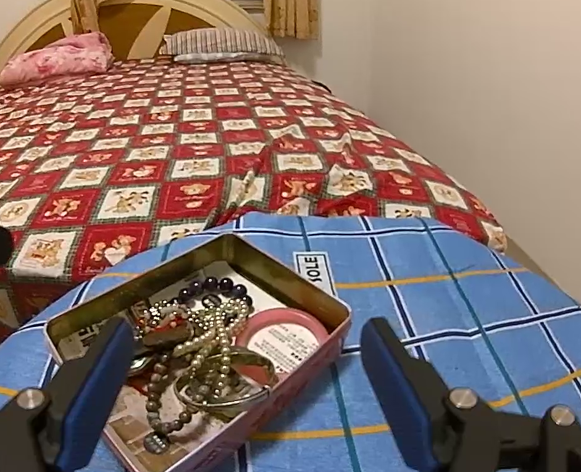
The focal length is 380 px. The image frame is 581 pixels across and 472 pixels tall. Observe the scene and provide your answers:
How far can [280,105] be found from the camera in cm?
102.6

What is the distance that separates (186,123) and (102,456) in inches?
31.37

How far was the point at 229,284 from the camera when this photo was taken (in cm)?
35.0

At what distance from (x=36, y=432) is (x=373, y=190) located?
54.4 centimetres

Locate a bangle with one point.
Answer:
(229, 397)

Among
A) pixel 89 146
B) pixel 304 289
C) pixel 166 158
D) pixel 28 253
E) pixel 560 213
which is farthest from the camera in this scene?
pixel 560 213

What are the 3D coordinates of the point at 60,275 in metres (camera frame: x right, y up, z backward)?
(-0.278, -0.051, -0.398)

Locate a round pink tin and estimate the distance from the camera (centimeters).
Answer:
[285,337], 32.0 centimeters

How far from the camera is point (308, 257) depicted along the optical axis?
408 millimetres

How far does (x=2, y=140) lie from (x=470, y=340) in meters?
1.081

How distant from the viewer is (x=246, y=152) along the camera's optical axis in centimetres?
68.1

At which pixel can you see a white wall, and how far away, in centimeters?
(531, 50), 110.4 centimeters

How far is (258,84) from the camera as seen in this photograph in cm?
130.0

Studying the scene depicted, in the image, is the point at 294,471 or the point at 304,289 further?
the point at 304,289

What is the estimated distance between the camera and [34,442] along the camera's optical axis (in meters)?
0.060

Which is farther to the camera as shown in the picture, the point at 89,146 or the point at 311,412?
the point at 89,146

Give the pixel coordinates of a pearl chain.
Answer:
(213, 328)

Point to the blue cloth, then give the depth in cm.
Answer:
(469, 358), 30.5 cm

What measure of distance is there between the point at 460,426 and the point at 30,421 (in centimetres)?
10.0

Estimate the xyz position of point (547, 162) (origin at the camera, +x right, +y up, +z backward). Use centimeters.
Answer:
(97.9, 26.1, -116.3)

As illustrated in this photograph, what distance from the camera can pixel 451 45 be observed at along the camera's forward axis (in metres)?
1.552

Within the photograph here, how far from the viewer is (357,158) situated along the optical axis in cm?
67.8
